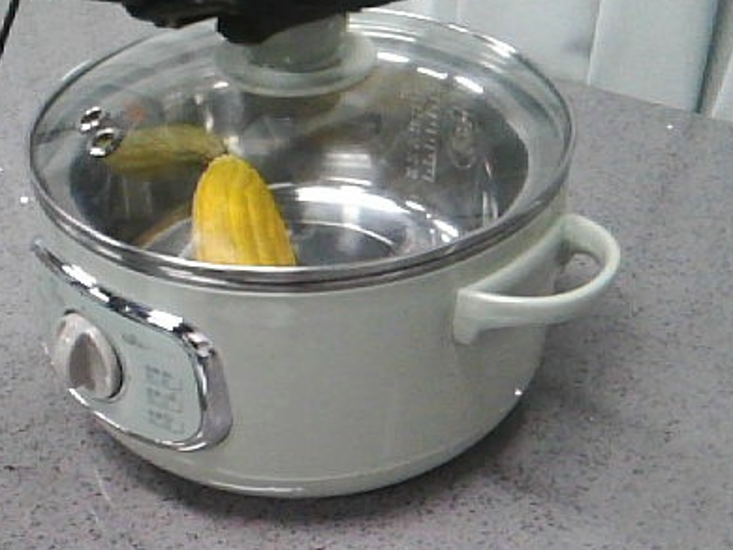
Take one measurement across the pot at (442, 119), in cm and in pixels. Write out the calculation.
True span ≈ 23.1 cm
Edges: (42, 278), (606, 232)
Apparent span = √((606 - 42)² + (278 - 232)²) = 566 px
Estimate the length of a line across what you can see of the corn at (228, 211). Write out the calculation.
True span ≈ 4.3 cm
Edges: (192, 211), (279, 211)
Apparent span = 279 - 192 = 87 px
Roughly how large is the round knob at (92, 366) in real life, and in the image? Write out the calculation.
True span ≈ 3.6 cm
Edges: (57, 331), (117, 391)
Apparent span = √((117 - 57)² + (391 - 331)²) = 85 px
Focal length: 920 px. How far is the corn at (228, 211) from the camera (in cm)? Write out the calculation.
Depth = focal length · true span / apparent span = 920 · 4.3 / 87 = 45.5 cm
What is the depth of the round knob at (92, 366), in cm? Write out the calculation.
Depth = focal length · true span / apparent span = 920 · 3.6 / 85 = 39.0 cm
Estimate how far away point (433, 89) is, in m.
0.467
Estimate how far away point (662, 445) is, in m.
0.451
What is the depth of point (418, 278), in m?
0.338
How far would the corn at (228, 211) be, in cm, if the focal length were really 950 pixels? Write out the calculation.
Depth = focal length · true span / apparent span = 950 · 4.3 / 87 = 47.0 cm
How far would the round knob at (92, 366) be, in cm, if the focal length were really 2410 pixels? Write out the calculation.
Depth = focal length · true span / apparent span = 2410 · 3.6 / 85 = 102.1 cm
